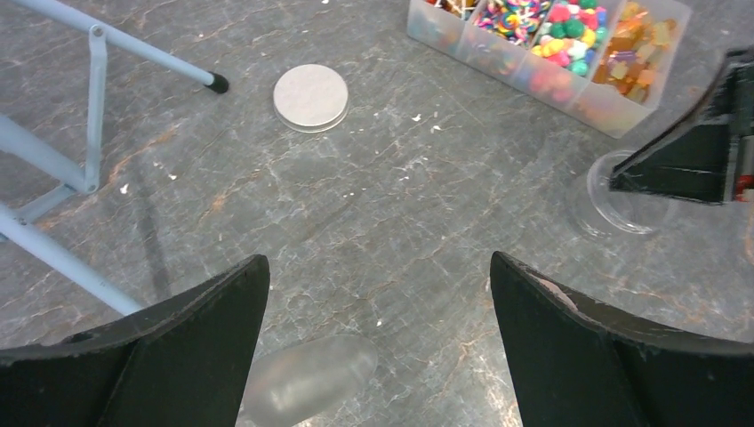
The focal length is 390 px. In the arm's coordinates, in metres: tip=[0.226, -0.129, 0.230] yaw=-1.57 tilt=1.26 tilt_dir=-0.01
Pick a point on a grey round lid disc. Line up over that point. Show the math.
Grey round lid disc: at (309, 93)
Spot straight below the gripper: (370, 322)
Error right in the picture ≈ -0.069 m
Error up in the picture ≈ 0.243 m
Picture right, in the arm's axes = (cos(yaw), sin(yaw)) = (cos(-1.57), sin(-1.57)) = (0.001, -1.000)
Picture up, in the arm's axes = (-sin(yaw), cos(yaw)) = (1.000, 0.001)
Move = error right · picture right + error up · picture up = -0.069 · (0.001, -1.000) + 0.243 · (1.000, 0.001) = (0.243, 0.069) m
Goal = tip + move = (0.226, -0.129) + (0.243, 0.069) = (0.469, -0.060) m
Length of the move = √(0.243² + 0.069²) = 0.253 m
Lined up already (within 0.02 m)? 0.253 ≥ 0.02, so no
